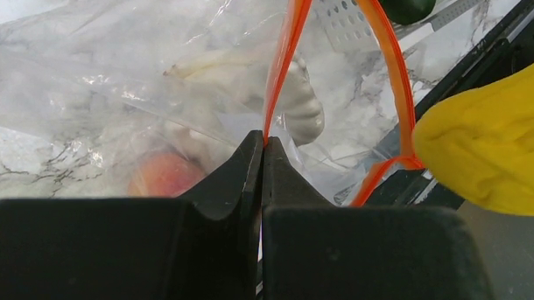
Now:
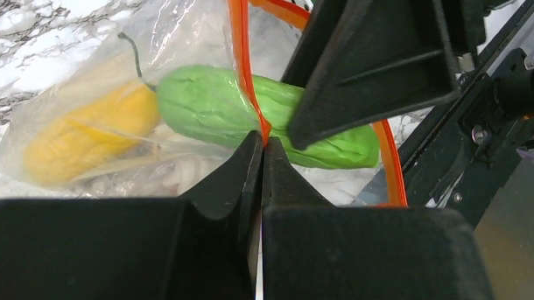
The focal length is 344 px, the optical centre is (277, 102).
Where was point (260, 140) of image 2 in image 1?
on the gripper
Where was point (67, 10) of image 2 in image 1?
out of view
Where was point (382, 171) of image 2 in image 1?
[386, 139]
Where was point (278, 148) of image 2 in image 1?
on the gripper
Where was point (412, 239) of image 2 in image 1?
on the gripper
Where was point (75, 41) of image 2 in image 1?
out of view
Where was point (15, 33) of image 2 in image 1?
out of view
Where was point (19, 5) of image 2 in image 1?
out of view
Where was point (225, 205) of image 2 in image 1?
on the gripper
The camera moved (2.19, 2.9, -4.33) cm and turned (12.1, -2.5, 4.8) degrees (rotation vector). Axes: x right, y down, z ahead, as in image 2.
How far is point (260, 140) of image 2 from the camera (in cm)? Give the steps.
Same point in image 1: it moves with the camera, so can't triangulate
Depth ≈ 13.4 cm
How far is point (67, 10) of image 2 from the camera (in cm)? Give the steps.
Same point in image 1: out of view, so can't triangulate
Depth ≈ 33.8 cm
